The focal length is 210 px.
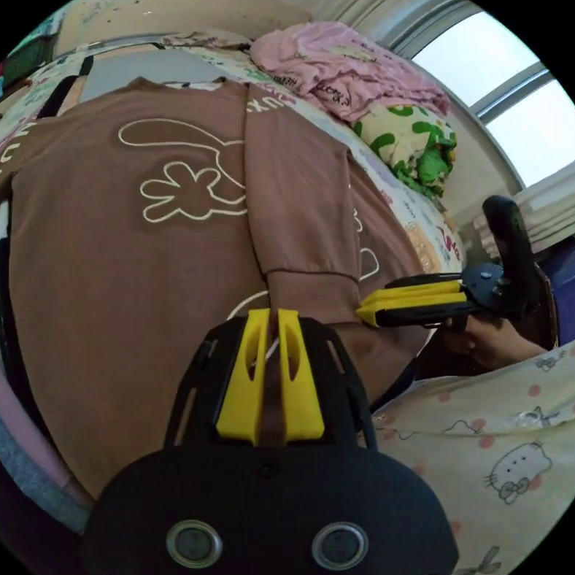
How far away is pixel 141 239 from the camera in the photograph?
0.142 metres

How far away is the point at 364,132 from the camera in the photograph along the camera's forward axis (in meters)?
0.597

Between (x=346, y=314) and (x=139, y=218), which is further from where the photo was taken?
(x=346, y=314)

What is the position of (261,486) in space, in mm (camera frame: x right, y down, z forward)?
(-6, 50, 36)

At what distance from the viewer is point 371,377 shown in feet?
0.688

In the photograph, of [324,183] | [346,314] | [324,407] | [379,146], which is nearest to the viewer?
[324,407]

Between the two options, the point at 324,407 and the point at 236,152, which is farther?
the point at 236,152

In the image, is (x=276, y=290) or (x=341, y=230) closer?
(x=276, y=290)

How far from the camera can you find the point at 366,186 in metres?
0.388

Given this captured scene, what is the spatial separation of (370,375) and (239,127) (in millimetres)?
401

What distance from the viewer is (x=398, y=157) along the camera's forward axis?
567 mm

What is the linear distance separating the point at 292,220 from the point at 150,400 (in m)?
0.217

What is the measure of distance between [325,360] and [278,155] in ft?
0.976

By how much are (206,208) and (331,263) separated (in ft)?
0.474

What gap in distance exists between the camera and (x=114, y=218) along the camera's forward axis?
134 millimetres

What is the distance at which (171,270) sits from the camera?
0.481ft

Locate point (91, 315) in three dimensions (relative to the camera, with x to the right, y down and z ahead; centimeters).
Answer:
(-14.0, 1.6, 10.3)

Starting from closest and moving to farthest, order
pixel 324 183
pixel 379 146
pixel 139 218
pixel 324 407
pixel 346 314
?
pixel 324 407
pixel 139 218
pixel 346 314
pixel 324 183
pixel 379 146

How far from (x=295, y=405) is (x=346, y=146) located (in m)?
0.502

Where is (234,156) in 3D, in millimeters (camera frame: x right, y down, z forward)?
(-65, -171, 231)

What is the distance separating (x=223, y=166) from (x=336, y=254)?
171 millimetres

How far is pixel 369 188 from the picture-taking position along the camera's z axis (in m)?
0.390

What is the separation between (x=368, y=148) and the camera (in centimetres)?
59.6
